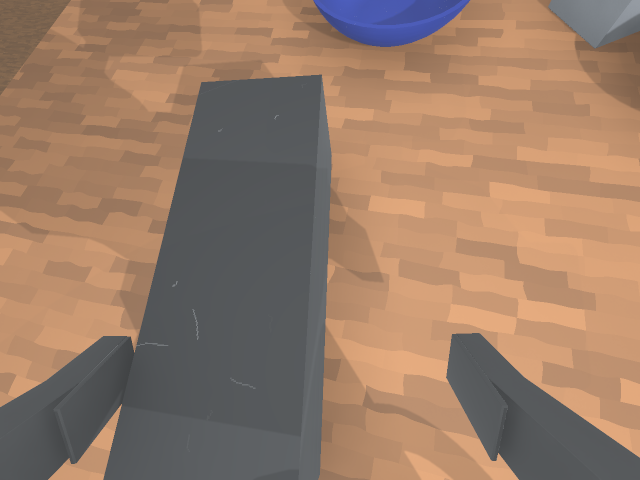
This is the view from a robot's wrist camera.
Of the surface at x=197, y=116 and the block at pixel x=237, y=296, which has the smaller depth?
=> The block at pixel x=237, y=296
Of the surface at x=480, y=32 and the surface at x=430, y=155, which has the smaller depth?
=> The surface at x=430, y=155
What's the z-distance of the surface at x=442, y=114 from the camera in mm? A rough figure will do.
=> Approx. 193 millimetres
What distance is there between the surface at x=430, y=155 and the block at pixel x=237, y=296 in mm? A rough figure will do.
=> Approx. 140 millimetres
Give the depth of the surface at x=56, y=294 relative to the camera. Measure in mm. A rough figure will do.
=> Approx. 177 millimetres
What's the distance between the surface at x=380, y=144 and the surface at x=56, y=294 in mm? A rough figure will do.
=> Approx. 207 millimetres
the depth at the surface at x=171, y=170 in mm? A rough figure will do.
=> Approx. 201 millimetres
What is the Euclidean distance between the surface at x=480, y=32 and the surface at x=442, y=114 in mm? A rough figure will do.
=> Approx. 77 millimetres
